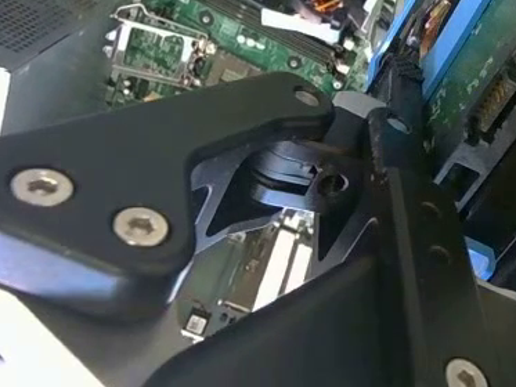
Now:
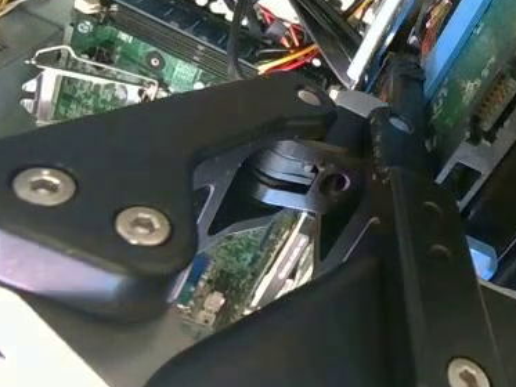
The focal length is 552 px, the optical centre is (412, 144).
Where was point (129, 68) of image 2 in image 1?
[186, 23]
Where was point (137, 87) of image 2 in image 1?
[191, 39]
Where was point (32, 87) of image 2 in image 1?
[112, 37]
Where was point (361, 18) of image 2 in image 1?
out of view
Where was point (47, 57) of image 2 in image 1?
[126, 12]
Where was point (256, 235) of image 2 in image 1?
hidden
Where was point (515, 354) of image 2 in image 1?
on the gripper
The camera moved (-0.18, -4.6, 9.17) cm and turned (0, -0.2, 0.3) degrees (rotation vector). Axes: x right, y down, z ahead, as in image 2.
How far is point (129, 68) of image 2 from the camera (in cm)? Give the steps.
Match in image 1: (186, 23)
Lens distortion: small
Corrected for the turn = (186, 23) rotated by (0, 0.2, -0.3) degrees = (188, 24)
Disparity in x = 188 − 129 = 59 px
Pixels from centre = 188 − 412 = -224 px
Depth = (focal length × move right − pixels from centre × move ahead) ÷ disparity = (552 × (-0.18) − (-224) × 9.17) ÷ 59 = (-99.36 − (-2054.08)) ÷ 59 = 1954.72 ÷ 59 = 33.1 cm
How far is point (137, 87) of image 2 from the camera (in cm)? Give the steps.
Match in image 1: (191, 39)
Lens distortion: small
Corrected for the turn = (191, 39) rotated by (0, 0.2, -0.3) degrees = (193, 40)
Disparity in x = 193 − 137 = 56 px
Pixels from centre = 193 − 412 = -219 px
Depth = (focal length × move right − pixels from centre × move ahead) ÷ disparity = (552 × (-0.18) − (-219) × 9.17) ÷ 56 = (-99.36 − (-2008.23)) ÷ 56 = 1908.87 ÷ 56 = 34.1 cm
